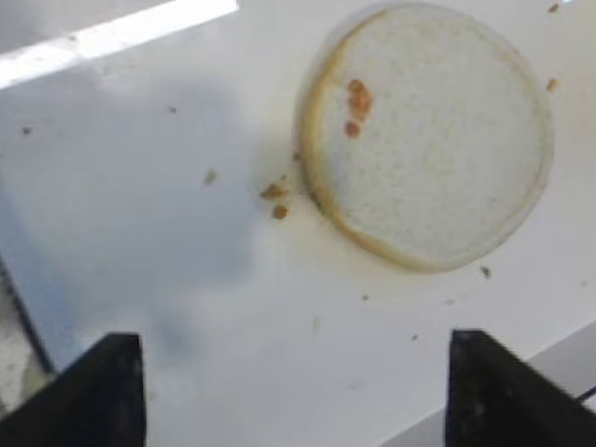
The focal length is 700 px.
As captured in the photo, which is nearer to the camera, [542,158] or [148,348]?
[148,348]

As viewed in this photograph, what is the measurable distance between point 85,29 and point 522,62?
0.472ft

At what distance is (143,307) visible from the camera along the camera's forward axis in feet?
0.70

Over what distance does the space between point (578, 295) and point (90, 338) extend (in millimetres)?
181

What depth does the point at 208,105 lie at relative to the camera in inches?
8.51

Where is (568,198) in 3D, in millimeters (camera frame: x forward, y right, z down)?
(269, 103, -10)

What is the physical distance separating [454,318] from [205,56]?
0.413 feet

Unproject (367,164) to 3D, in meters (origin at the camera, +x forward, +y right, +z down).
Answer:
(0.221, 0.022, -0.019)

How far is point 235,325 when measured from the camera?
0.731 feet

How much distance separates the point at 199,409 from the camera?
0.22m

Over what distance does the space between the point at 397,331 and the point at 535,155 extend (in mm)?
78

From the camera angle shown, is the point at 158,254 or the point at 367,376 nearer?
the point at 158,254

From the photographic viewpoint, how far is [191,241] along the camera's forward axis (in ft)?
0.71

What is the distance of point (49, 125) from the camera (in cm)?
20.0

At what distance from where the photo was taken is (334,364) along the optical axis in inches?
9.28

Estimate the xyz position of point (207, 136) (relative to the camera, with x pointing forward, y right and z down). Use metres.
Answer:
(0.217, -0.028, -0.027)

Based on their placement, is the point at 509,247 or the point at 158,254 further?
the point at 509,247

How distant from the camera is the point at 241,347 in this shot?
224mm

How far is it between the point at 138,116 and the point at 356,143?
2.64 inches

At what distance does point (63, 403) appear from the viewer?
91 millimetres

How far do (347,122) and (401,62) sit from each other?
0.03 m
